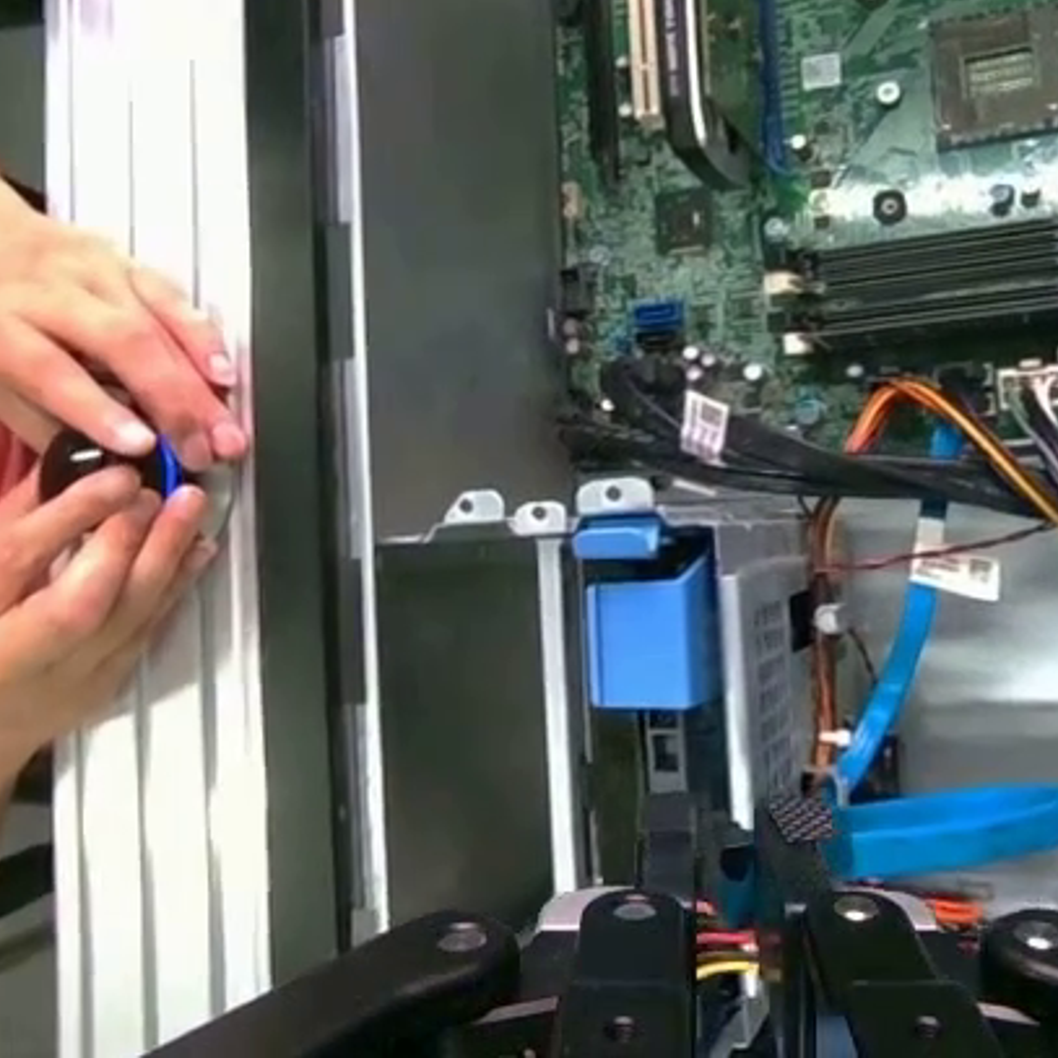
Could the gripper sweep through the whole left half of the photo and hit the motherboard at (939, 94)?
no
From the point of view of a person staring straight into this camera, is the motherboard at (939, 94) toward their left or right?
left
